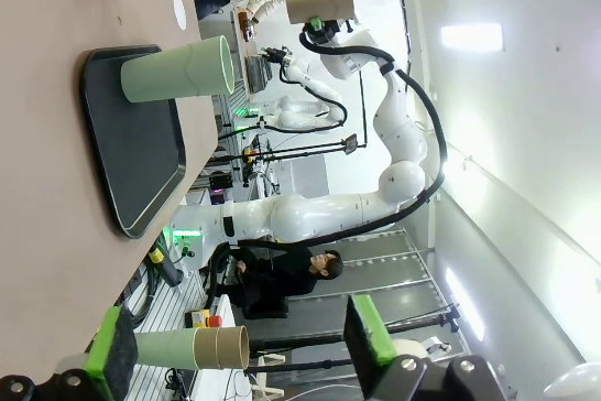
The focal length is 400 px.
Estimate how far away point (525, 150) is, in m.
2.343
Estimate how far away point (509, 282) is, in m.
2.670
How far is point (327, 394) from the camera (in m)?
2.868
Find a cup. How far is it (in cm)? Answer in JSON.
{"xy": [198, 68], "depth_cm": 53.5}
